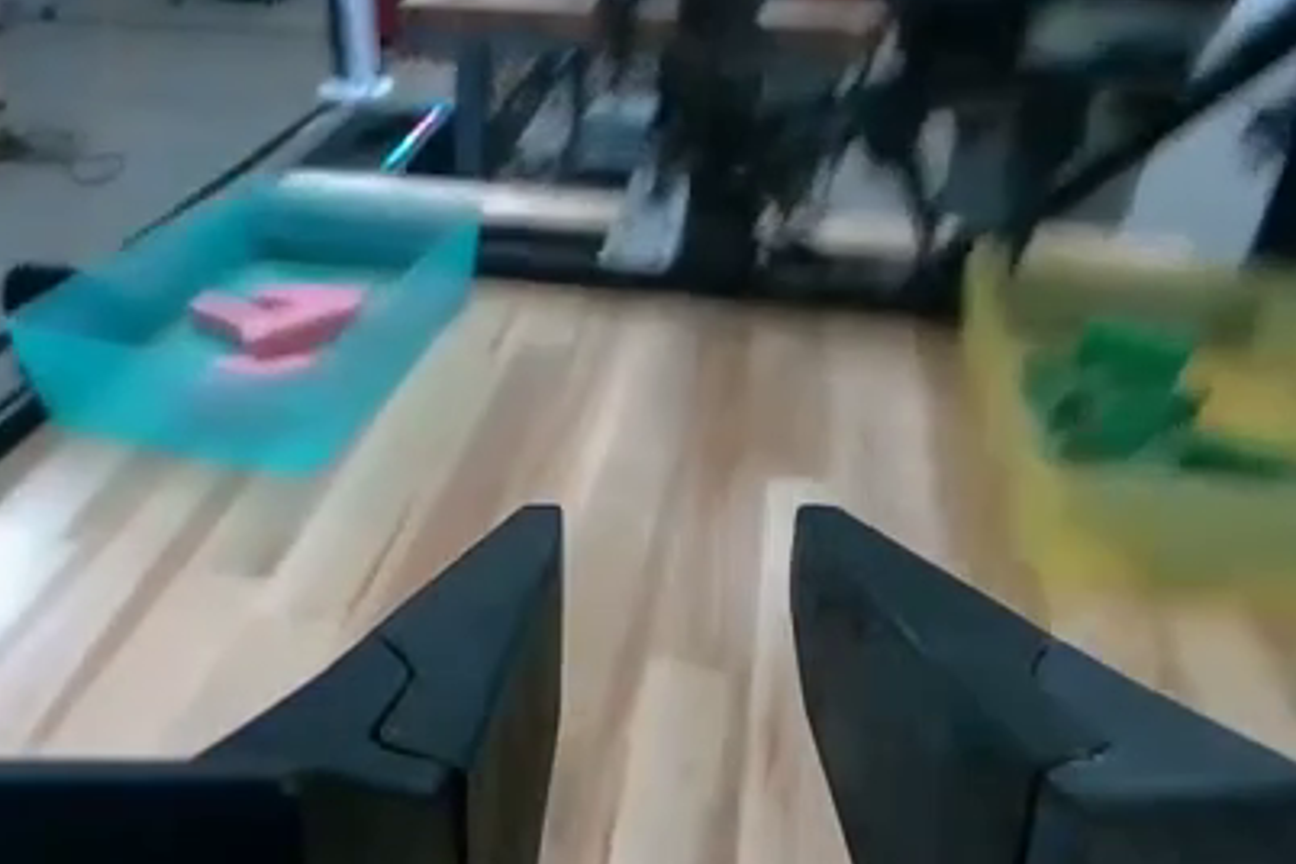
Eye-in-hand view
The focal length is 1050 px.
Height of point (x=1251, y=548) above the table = 1.1 in
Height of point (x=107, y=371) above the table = 2.0 in
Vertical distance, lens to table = 12.9 in
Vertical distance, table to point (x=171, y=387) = 1.9 in
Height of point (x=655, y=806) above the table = 0.0 in
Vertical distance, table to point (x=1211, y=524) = 1.5 in
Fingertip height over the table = 10.1 in
